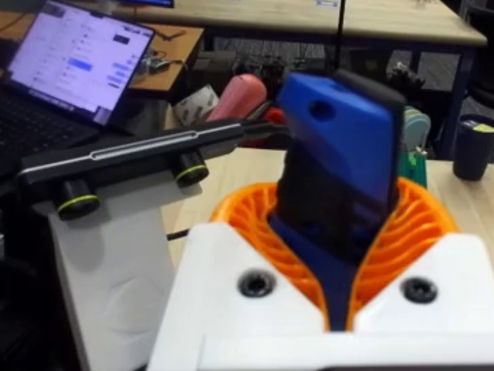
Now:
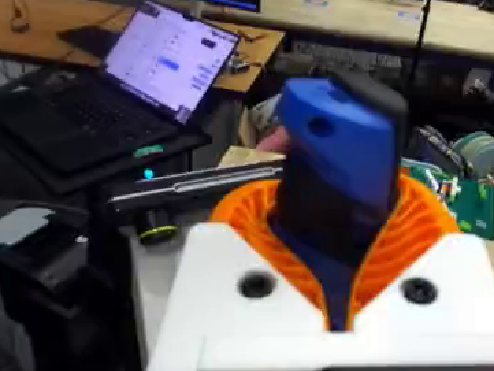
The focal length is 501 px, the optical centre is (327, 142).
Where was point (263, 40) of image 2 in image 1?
[181, 37]
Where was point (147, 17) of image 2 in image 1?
[51, 17]
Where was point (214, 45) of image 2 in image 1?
[127, 41]
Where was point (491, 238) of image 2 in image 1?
hidden
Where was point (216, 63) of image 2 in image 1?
[132, 59]
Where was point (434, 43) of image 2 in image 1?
[354, 28]
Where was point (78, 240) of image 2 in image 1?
out of view
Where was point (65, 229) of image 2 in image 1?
out of view
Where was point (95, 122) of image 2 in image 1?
[4, 133]
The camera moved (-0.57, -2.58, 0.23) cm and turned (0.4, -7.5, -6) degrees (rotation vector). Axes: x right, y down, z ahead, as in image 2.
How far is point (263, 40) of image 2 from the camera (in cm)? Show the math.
In image 1: (181, 37)
Lens distortion: small
Corrected for the turn = (181, 37) rotated by (-0.4, 7.5, 6) degrees = (261, 33)
Disparity in y = 33 − 40 = -7 px, too small to triangulate
Depth by eye ≈ 173.4 cm
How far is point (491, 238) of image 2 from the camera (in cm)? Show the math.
In image 1: hidden, so can't triangulate
Depth by eye ≈ 76.3 cm
